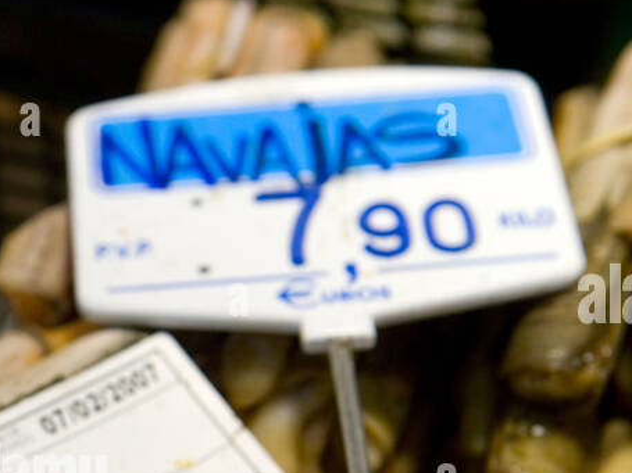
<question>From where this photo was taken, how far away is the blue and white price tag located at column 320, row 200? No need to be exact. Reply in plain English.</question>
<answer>The blue and white price tag located at column 320, row 200 sits 460 millimetres from the camera.</answer>
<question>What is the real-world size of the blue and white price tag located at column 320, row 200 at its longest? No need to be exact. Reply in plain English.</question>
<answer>The longest side of the blue and white price tag located at column 320, row 200 is approximately 92 millimetres.</answer>
